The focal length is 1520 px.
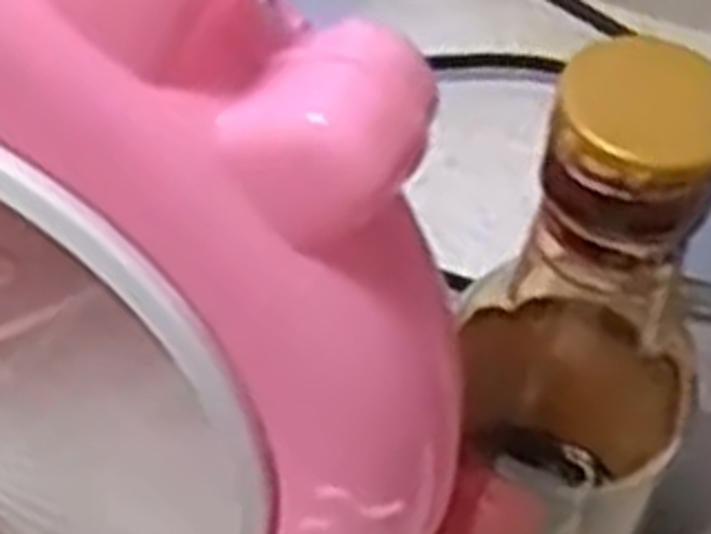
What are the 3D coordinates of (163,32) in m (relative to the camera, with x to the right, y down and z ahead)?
(-0.036, -0.043, 0.283)

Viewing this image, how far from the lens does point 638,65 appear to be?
12.86 inches

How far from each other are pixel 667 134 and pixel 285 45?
8.2 centimetres

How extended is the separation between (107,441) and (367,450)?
0.225 ft

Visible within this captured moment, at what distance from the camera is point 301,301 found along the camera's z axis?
1.047 feet

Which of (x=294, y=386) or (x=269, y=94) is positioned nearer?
(x=269, y=94)

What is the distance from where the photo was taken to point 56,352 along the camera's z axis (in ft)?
1.178

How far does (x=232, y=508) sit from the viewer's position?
35.9 cm

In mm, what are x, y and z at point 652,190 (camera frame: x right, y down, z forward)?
(61, -16, 315)

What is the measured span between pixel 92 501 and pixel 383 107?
0.472 ft

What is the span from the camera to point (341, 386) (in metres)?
0.330

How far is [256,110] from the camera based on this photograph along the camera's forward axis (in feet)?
0.963

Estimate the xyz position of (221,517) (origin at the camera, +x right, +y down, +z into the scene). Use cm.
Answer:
(-3.2, 6.0, 36.2)

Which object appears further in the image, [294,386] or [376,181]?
[294,386]

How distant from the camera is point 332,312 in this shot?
1.047 ft

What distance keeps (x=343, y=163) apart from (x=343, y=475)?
0.277 feet

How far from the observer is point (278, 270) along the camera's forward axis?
31.6 cm

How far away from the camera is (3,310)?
36.8 centimetres

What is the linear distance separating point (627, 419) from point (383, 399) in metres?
0.107

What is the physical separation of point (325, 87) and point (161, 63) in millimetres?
32
